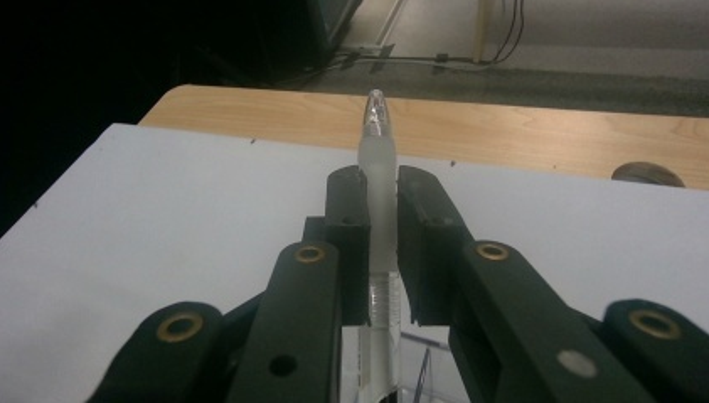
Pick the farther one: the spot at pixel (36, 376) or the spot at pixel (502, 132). I think the spot at pixel (502, 132).
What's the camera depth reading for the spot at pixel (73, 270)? Depth: 31.5 cm.
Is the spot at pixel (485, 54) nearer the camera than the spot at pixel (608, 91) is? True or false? False
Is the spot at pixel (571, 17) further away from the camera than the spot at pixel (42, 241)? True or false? True
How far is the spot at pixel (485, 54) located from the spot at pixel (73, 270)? They're about 158.4 cm apart.
